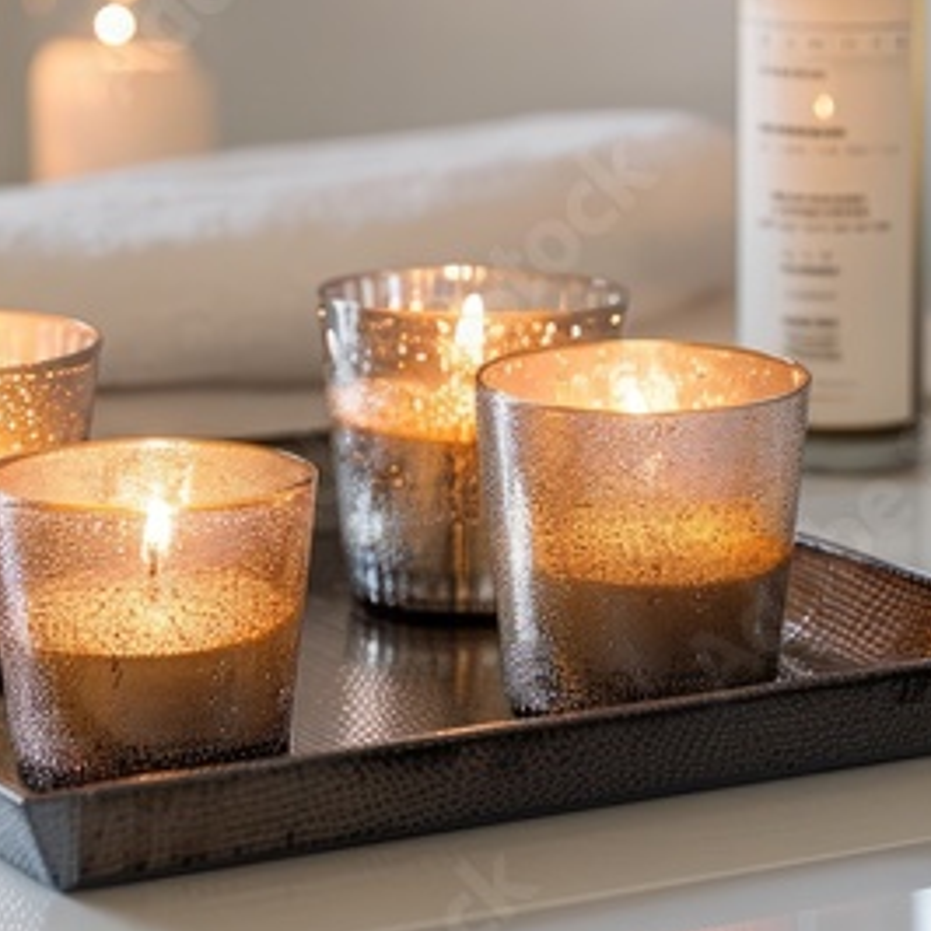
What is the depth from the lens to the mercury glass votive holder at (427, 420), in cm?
145.6
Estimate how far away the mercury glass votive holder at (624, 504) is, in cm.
134.8
